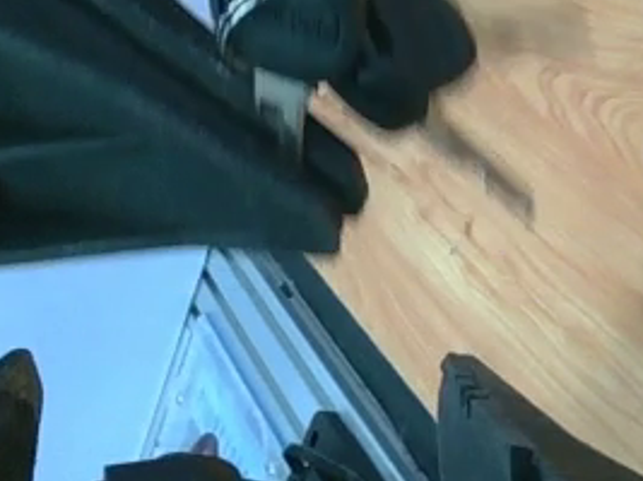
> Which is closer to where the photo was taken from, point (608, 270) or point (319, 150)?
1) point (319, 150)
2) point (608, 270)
1) point (319, 150)
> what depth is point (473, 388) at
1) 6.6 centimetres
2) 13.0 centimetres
2) 13.0 centimetres
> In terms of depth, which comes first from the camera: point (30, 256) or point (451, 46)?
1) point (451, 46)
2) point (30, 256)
1) point (451, 46)
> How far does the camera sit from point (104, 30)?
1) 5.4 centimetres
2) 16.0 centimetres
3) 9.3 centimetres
2) 16.0 centimetres
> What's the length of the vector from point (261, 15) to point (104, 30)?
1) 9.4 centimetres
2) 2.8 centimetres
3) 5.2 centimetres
2) 2.8 centimetres
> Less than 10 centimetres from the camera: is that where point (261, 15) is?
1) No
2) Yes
1) No
